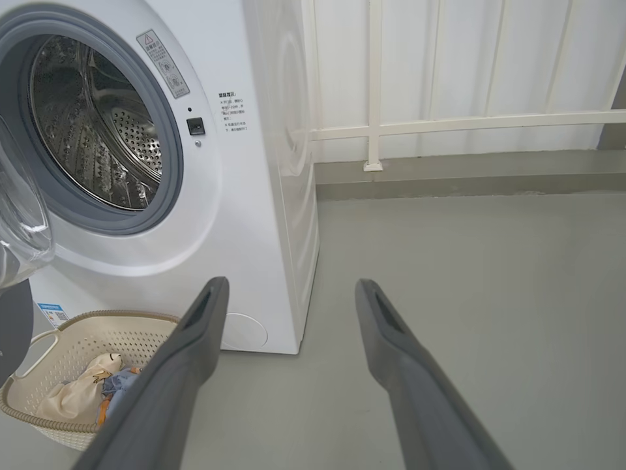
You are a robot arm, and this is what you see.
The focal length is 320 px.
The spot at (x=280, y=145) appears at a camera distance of 46.2 centimeters.
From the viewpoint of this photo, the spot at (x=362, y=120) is 117.6 centimeters away.
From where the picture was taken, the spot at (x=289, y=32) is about 52.6 centimeters away.
